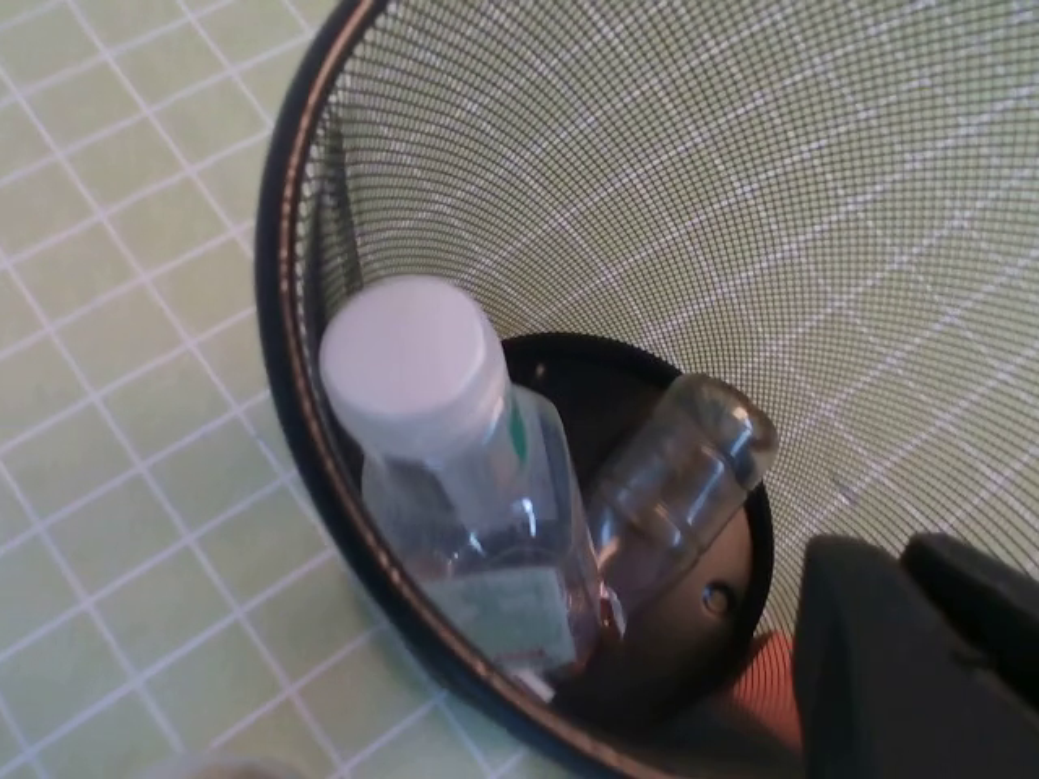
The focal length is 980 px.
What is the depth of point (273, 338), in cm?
18.1
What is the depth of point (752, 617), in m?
0.422
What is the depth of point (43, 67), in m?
0.498
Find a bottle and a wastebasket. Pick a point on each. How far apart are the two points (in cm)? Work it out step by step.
Bottle: at (666, 495), depth ≈ 40.6 cm
Wastebasket: at (781, 198), depth ≈ 52.4 cm
Gap across the image ≈ 16.7 cm
Depth gap = 52.4 - 40.6 = 11.8 cm
Distance = √(gap across the image² + depth gap²) = √(16.7² + 11.8²) = 20.4 cm
